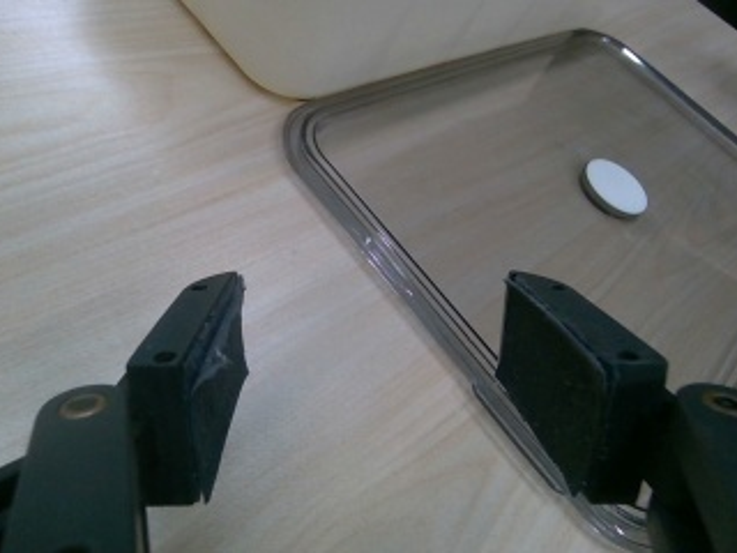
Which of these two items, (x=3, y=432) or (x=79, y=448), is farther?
(x=3, y=432)

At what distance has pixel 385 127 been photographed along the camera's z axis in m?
0.226

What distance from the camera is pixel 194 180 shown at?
0.171m

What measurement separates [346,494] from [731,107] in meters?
0.421

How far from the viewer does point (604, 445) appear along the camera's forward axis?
75mm

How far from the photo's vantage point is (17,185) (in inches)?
5.67

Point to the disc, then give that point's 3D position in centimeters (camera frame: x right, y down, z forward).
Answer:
[613, 185], at (12.1, -4.5, 25.9)

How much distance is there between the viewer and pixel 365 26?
0.193 metres

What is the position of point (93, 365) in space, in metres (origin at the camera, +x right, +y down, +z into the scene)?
(-0.074, 0.024, 0.127)

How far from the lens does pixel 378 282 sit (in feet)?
0.588

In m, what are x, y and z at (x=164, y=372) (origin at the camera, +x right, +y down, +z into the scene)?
(-0.028, 0.013, 0.067)

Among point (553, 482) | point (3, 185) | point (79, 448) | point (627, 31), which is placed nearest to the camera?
point (79, 448)

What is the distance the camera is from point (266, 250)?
0.550 ft

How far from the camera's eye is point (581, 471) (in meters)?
0.079

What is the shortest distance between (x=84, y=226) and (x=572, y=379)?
140 millimetres

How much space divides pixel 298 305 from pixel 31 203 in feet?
0.289

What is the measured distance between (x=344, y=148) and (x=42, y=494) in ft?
0.584

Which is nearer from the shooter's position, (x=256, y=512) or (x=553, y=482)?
(x=256, y=512)
